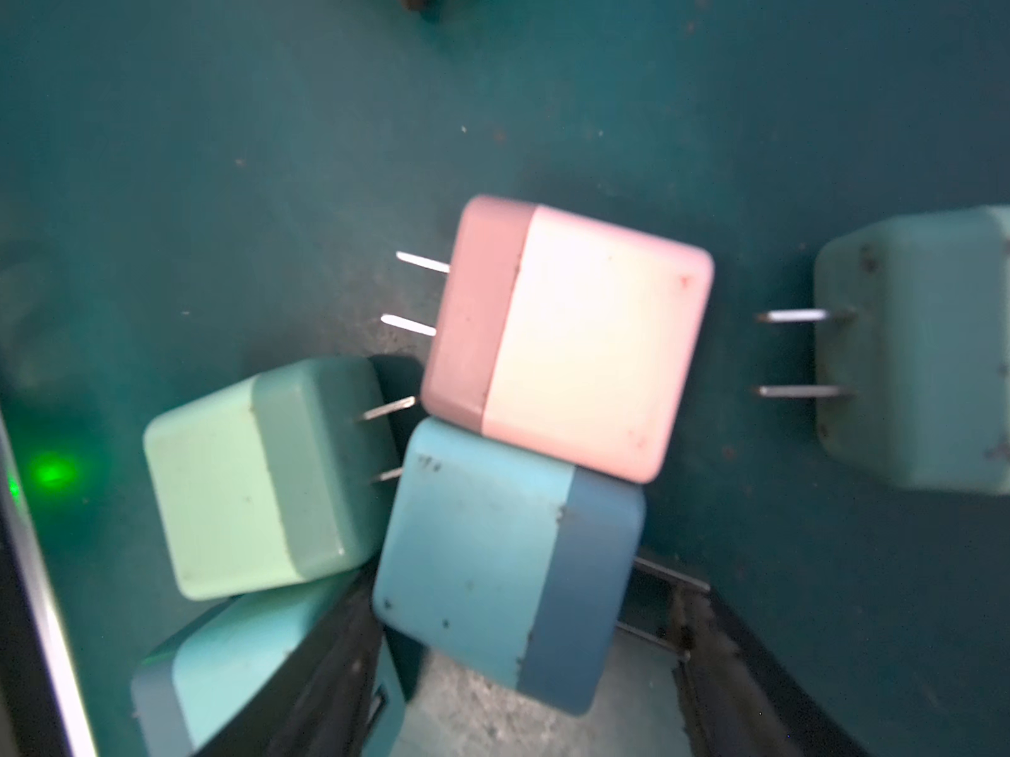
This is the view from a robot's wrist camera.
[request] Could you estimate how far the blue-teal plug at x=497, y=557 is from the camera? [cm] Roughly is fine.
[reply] 8 cm
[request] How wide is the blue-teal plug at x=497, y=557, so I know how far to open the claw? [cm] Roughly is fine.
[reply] 4 cm
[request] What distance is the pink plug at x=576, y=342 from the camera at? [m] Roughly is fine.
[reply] 0.07 m
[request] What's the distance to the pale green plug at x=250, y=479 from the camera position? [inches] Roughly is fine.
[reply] 4 in
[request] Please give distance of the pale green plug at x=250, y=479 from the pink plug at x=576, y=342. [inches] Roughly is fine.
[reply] 3 in
